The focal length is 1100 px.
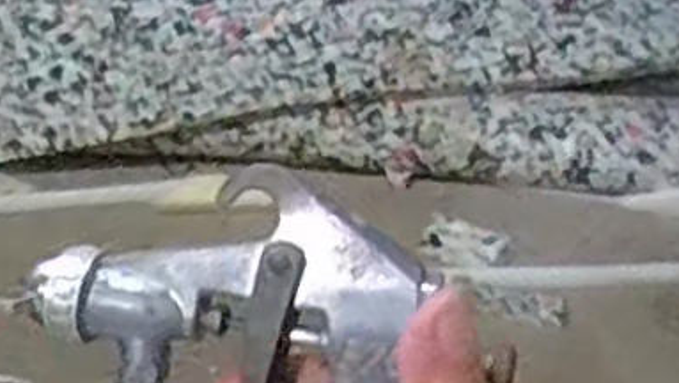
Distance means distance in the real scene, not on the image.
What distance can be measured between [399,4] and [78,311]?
1617 millimetres

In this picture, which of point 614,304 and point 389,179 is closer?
point 614,304

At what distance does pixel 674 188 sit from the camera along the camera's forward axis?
5.616 ft

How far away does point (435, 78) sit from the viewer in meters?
1.801

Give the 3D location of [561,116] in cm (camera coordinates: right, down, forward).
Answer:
(35.8, -12.2, 176.0)

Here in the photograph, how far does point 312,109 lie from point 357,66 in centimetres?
10.2

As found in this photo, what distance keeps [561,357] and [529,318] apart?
71 mm

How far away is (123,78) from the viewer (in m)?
1.852

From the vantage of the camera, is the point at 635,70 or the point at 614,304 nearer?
the point at 614,304

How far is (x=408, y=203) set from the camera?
1.807m

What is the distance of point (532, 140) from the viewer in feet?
5.754

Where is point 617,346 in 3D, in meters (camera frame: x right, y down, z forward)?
(0.355, 0.198, 1.387)

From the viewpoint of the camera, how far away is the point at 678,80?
1790 millimetres

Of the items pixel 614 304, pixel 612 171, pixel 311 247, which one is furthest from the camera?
pixel 612 171

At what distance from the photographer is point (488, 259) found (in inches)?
62.17

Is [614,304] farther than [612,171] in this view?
No

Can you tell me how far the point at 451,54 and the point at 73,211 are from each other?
65.1 centimetres

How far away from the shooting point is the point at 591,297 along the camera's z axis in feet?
4.697

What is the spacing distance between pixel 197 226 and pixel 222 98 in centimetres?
24.8

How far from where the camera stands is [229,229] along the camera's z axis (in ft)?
5.552

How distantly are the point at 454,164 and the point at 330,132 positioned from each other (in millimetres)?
211

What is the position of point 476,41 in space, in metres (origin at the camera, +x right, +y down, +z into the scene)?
(0.225, -0.247, 1.797)

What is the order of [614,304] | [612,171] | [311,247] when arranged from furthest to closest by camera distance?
[612,171], [614,304], [311,247]
